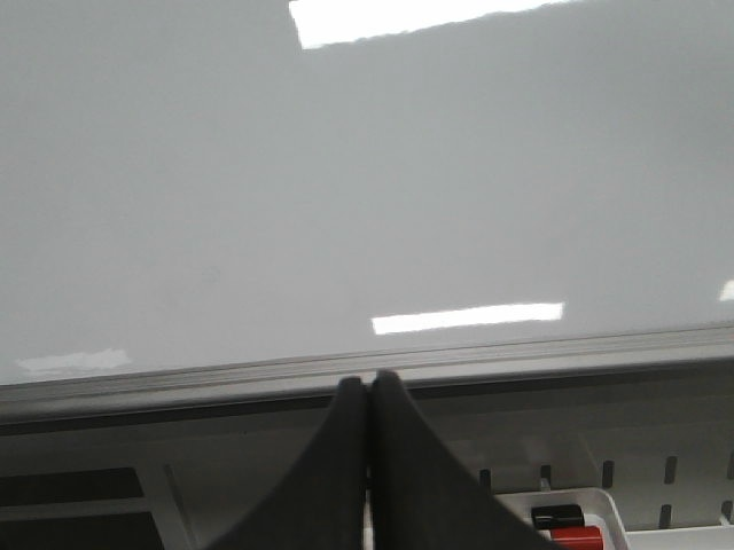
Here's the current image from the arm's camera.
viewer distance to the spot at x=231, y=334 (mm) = 310
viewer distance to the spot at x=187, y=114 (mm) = 329
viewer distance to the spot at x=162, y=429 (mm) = 324
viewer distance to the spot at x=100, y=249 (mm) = 325
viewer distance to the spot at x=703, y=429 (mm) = 347
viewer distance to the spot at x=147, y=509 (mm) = 388
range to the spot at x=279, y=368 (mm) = 304
